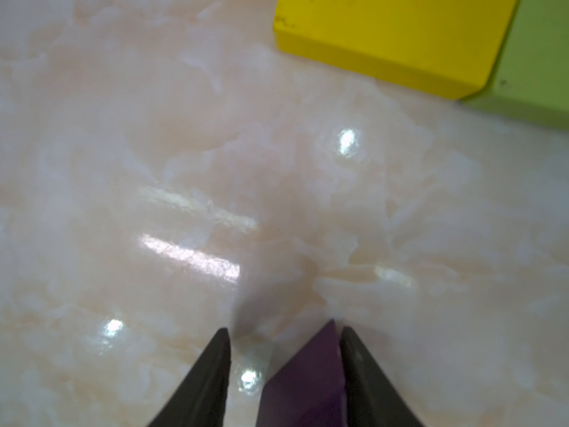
The z-distance from the camera to the point at (139, 374) is 11.1 cm.
From where the picture was taken, the point at (425, 359) is about 9.9 cm away.
The estimated depth of the point at (408, 393) from the camera is 10.2 cm.
The depth of the point at (107, 325) is 10.8 cm.
